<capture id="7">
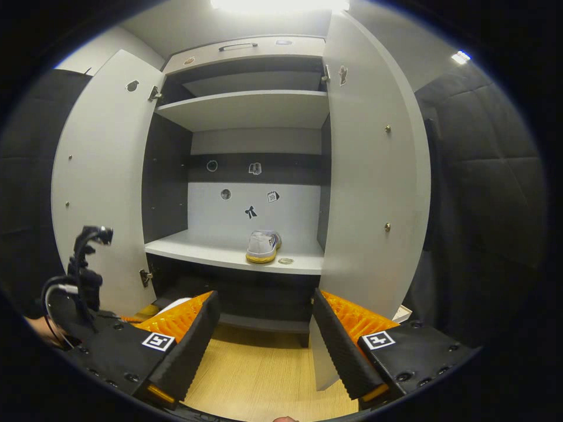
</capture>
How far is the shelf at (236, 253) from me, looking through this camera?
Estimated at 467 mm.
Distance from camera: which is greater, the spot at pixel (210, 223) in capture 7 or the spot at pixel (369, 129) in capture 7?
The spot at pixel (210, 223) in capture 7, by depth.
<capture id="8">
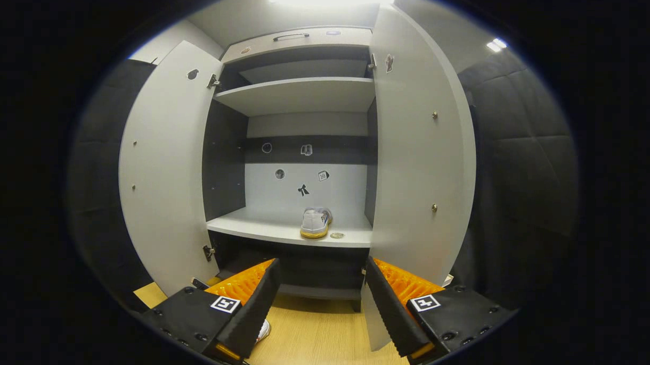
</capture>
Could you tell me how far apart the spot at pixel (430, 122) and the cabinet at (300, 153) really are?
The distance is about 537 mm.
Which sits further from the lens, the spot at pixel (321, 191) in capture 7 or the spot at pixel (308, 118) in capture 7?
It would be the spot at pixel (321, 191) in capture 7.
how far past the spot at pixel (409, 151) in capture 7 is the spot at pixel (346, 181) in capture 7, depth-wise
About 165 mm.
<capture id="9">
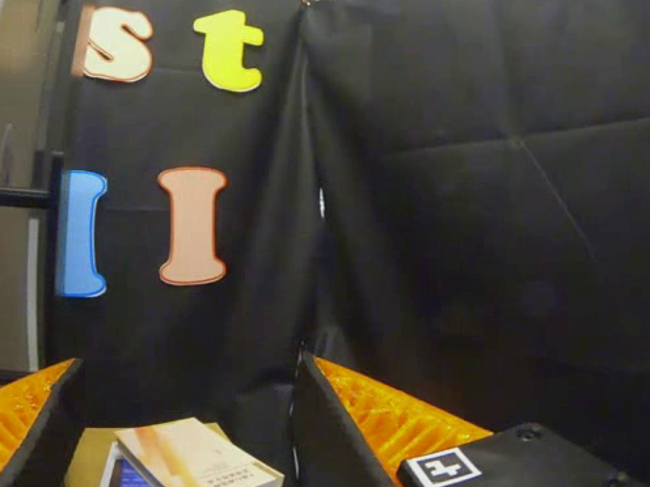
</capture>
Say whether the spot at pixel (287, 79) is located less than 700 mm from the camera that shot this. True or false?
False.
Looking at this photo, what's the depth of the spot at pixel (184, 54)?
It's roughly 924 mm from the lens.
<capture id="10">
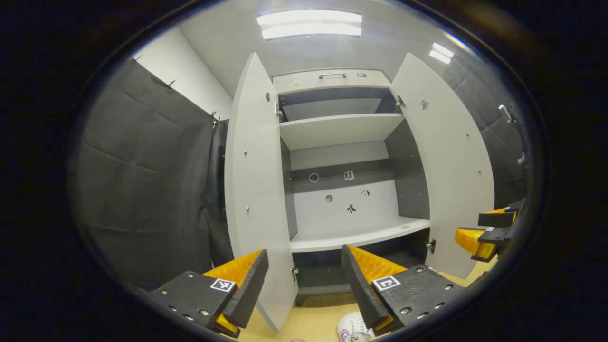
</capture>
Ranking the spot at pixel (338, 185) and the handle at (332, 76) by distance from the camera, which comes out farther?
The spot at pixel (338, 185) lies farther out.
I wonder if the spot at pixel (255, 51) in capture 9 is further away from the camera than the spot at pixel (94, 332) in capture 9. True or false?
True.
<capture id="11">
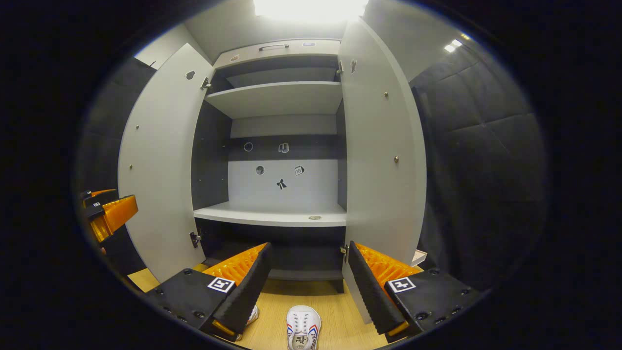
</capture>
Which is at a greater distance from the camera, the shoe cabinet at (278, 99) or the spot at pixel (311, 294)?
The shoe cabinet at (278, 99) is the more distant one.
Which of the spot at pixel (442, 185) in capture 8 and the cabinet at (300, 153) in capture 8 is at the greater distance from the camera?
The cabinet at (300, 153) in capture 8 is further.
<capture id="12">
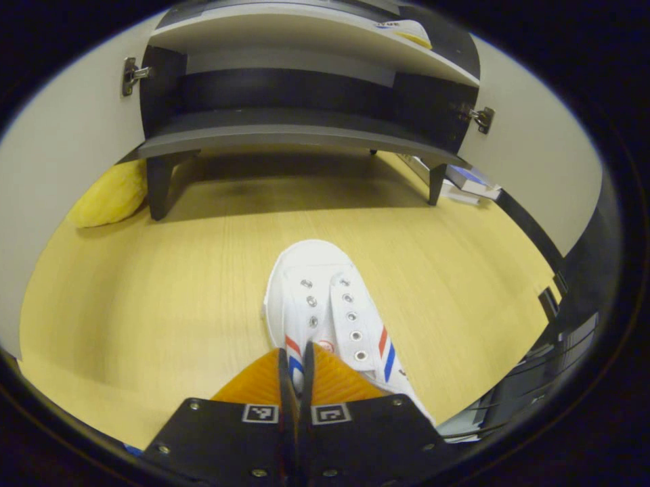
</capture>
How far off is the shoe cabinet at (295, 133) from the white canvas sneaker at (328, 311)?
Estimated: 193 mm.
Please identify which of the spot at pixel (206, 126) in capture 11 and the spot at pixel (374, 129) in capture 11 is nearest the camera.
Pretty sure it's the spot at pixel (374, 129) in capture 11.
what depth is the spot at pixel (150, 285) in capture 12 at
The camera is 159 mm from the spot at pixel (150, 285) in capture 12.
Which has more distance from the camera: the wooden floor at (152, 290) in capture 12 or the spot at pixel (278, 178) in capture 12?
The spot at pixel (278, 178) in capture 12 is farther.
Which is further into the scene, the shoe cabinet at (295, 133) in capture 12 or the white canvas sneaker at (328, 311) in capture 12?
It would be the shoe cabinet.
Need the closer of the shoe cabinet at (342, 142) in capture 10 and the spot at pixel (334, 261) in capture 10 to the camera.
The spot at pixel (334, 261) in capture 10 is closer.
